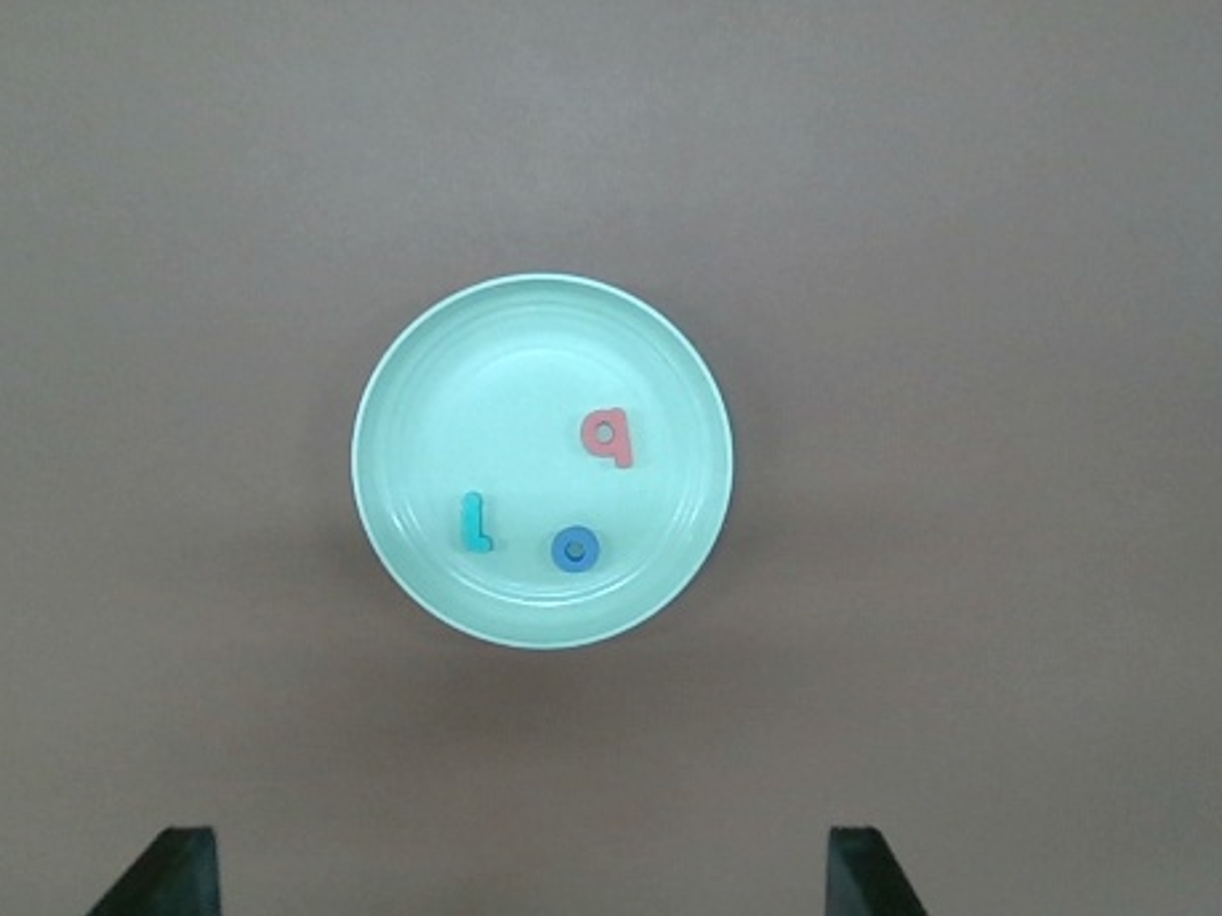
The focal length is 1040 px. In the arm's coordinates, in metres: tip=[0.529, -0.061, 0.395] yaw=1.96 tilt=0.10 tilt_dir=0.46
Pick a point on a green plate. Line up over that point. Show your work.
Green plate: at (544, 427)
Going straight down, the gripper lands at: (566, 437)
Error right in the image ≈ -0.012 m
Error up in the image ≈ 0.006 m
Image right, in the arm's axes = (cos(yaw), sin(yaw)) = (cos(1.96), sin(1.96)) = (-0.379, 0.925)
Image up, in the arm's axes = (-sin(yaw), cos(yaw)) = (-0.925, -0.379)
Move = error right × image right + error up × image up = -0.012 × (-0.379, 0.925) + 0.006 × (-0.925, -0.379) = (-0.001, -0.013) m
New position = tip + move = (0.529, -0.061) + (-0.001, -0.013) = (0.528, -0.074) m
Length of the move = √((-0.001)² + (-0.013)²) = 0.013 m
Lined up already (within 0.02 m)? 0.013 < 0.02, so yes
